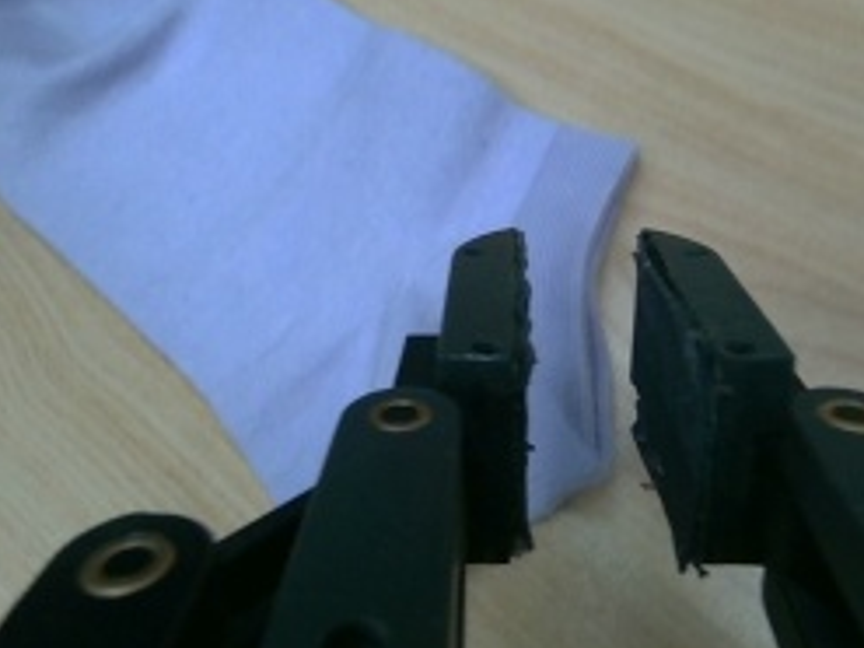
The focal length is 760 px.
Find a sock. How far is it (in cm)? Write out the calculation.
Pixel: (250, 152)
Endpoints: (199, 391), (386, 30)
Size in pixels = sqrt((386 - 199)^2 + (391 - 30)^2) = 407 px
True size ≈ 8.6 cm
Distance = focal length * true size / size in pixels = 760 * 8.6 / 407 = 16.1 cm
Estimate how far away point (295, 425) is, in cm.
13.4
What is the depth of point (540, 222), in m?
0.136
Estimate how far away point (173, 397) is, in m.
0.142
